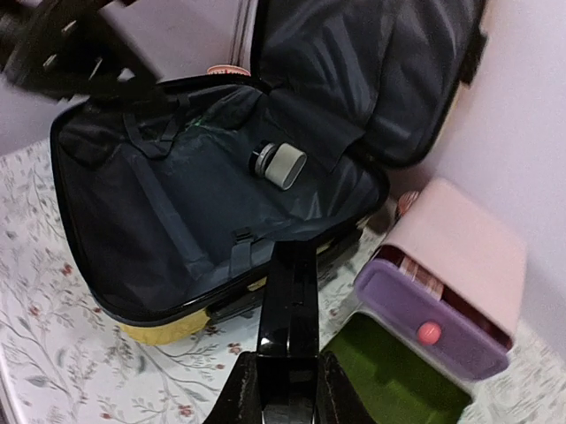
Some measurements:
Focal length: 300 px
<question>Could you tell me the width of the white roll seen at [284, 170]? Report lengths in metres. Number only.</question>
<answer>0.052</answer>
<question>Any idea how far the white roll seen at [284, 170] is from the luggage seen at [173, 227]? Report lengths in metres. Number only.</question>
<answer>0.212</answer>
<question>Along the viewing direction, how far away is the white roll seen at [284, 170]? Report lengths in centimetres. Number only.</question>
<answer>50.9</answer>
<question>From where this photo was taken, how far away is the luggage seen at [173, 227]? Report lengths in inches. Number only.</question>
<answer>15.4</answer>
